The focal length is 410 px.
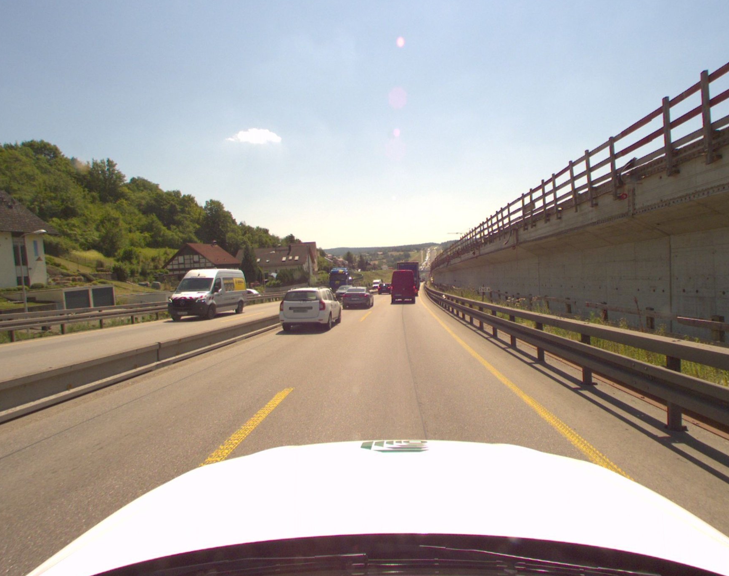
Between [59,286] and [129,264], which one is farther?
[129,264]

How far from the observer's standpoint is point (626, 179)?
10.4 m

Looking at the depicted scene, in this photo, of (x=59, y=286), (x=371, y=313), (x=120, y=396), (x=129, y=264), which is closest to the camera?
(x=120, y=396)

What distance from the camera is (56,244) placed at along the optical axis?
209 ft

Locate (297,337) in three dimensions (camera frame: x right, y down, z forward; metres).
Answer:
(-2.04, 1.52, 12.90)

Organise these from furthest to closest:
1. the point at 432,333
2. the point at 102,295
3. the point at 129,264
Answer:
the point at 129,264 > the point at 102,295 > the point at 432,333

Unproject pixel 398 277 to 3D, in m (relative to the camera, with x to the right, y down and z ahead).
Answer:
(2.77, -0.78, 32.11)

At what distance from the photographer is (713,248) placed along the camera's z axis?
29.1 ft

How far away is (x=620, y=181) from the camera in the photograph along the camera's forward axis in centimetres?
1010

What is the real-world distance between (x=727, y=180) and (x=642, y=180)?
2600 millimetres

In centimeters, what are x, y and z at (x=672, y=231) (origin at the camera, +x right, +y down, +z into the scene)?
(793, -142, 1000)

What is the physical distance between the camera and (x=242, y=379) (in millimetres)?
6917

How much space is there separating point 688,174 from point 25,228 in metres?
53.9

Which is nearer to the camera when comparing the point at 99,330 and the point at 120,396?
the point at 120,396

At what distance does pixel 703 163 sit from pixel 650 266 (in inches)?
167

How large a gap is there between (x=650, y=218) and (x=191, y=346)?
11661 mm

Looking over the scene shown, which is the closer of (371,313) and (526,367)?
(526,367)

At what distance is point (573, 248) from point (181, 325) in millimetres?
16951

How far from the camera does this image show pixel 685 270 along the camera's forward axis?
9793mm

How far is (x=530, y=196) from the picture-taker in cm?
1727

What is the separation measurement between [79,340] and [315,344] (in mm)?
8448

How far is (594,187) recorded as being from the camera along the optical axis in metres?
12.0

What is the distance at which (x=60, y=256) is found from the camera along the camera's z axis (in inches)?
2512
